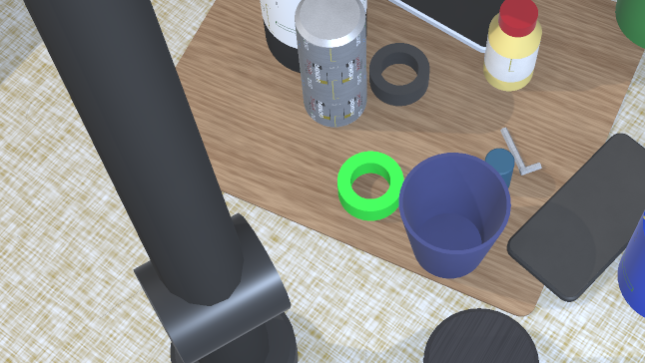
1. Is the bottle at pixel [512, 44] less than 40 centimeters from the camera?
No
2. Report the point-to-point distance between the bottle at pixel [512, 44] and the surface at [154, 318].
35.5 centimeters
3. distance from camera to the surface at [502, 264]?
96.5 centimeters
4. Find the real distance, not the image one, between the surface at [285, 306] and the surface at [505, 59].
31.5 centimeters
